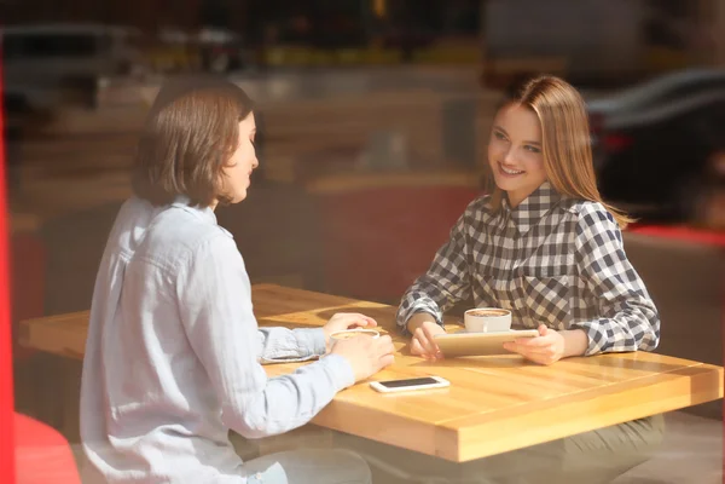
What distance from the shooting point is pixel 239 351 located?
10.6 ft

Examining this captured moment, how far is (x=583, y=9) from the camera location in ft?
16.2

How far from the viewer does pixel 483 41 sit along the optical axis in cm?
485

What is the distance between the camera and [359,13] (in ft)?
14.6

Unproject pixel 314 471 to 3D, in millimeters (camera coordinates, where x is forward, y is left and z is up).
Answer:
(3699, 99, -477)

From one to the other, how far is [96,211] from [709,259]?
6.12 ft

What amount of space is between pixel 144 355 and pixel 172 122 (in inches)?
18.5

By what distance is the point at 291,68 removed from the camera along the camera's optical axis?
437cm

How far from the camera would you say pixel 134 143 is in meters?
3.77

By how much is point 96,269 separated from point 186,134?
525 millimetres

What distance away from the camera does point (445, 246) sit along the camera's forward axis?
15.8 ft

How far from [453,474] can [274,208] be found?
887mm

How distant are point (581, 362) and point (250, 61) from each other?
3.51ft

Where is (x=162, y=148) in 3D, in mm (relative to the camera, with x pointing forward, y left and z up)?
(3528, 397, 186)

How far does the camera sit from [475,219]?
4.72m

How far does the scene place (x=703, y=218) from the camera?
4956mm

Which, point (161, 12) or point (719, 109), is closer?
point (161, 12)

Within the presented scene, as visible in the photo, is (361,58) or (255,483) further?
(361,58)

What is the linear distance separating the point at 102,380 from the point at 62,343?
65 centimetres

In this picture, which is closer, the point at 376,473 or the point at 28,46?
the point at 28,46

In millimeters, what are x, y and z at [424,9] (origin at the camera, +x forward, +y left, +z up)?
(4544, -159, 595)
